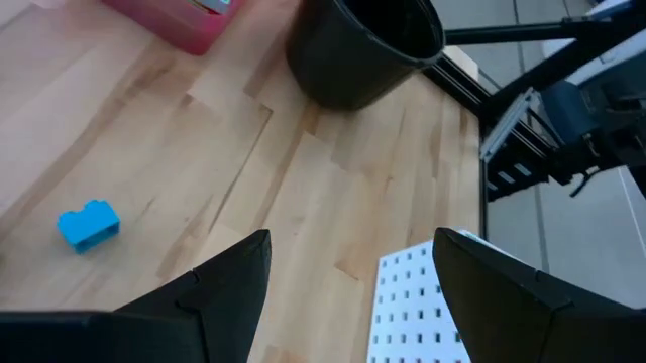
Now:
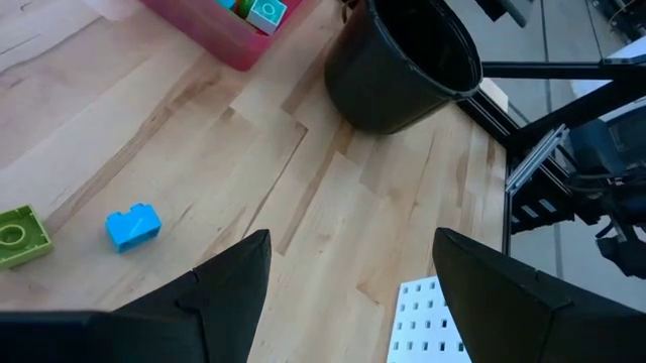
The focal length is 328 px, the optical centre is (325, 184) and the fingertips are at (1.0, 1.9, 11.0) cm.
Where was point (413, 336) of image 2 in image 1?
[394, 307]
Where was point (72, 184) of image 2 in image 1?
[18, 186]
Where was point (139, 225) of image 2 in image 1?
[95, 222]
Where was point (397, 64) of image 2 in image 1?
[356, 35]
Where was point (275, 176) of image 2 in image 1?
[241, 162]
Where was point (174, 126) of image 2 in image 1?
[127, 118]
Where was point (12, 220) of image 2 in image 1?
out of view
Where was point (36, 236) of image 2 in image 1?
out of view
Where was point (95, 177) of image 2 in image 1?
[44, 177]
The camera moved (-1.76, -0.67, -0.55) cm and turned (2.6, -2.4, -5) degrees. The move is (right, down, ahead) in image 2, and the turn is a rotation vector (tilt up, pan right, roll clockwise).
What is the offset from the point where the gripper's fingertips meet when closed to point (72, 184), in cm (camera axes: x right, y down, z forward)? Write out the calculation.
In image 1: (18, 186)
Lens distortion: small
Corrected for the turn = (18, 186) rotated by (-2.6, 2.4, 5) degrees = (43, 175)
Disparity in x = 43 − 72 = -29 px
Pixels from centre = 43 − 325 = -282 px
Depth = (focal length × move right − pixels from centre × move ahead) ÷ disparity = (328 × (-1.76) − (-282) × (-0.55)) ÷ (-29) = (-577.28 − 155.1) ÷ (-29) = -732.38 ÷ (-29) = 25.3 cm
Right of the camera ≈ -19.9 cm
Down from the camera ≈ -0.1 cm
Offset = (right, down, depth) − fingertips = (-19.9, -0.1, 25.3) − (1.0, 1.9, 11.0) = (-20.9, -2.0, 14.3) cm
If I closed now, would that point be between the fingertips? no
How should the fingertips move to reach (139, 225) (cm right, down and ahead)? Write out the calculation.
In image 1: (95, 222)
Lens distortion: small
Corrected for the turn = (95, 222) rotated by (-2.6, 2.4, 5) degrees = (111, 217)
Disparity in x = 111 − 139 = -28 px
Pixels from centre = 111 − 325 = -214 px
Depth = (focal length × move right − pixels from centre × move ahead) ÷ disparity = (328 × (-1.76) − (-214) × (-0.55)) ÷ (-28) = (-577.28 − 117.7) ÷ (-28) = -694.98 ÷ (-28) = 24.8 cm
Right of the camera = (x − centre x) × depth ÷ focal length = (139 − 325) × 24.8 ÷ 328 = -14.1 cm
Down from the camera = (y − centre y) × depth ÷ focal length = (225 − 184) × 24.8 ÷ 328 = 3.1 cm
Offset = (right, down, depth) − fingertips = (-14.1, 3.1, 24.8) − (1.0, 1.9, 11.0) = (-15.1, 1.2, 13.8) cm
If I closed now, would that point be between the fingertips? no
